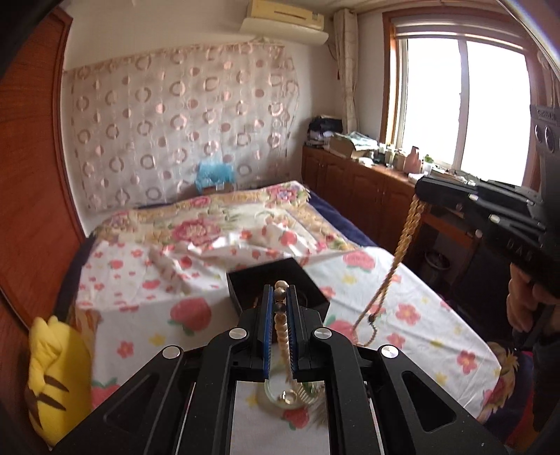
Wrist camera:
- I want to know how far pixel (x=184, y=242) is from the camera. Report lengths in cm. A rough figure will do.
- 92 cm
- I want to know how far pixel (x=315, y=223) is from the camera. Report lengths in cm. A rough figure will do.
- 119 cm
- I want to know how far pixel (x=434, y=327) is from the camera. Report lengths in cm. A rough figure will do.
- 31 cm
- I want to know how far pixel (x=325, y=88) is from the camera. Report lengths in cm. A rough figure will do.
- 193 cm
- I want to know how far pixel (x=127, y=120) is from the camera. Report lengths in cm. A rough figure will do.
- 132 cm
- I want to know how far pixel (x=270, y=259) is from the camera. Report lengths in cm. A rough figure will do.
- 82 cm
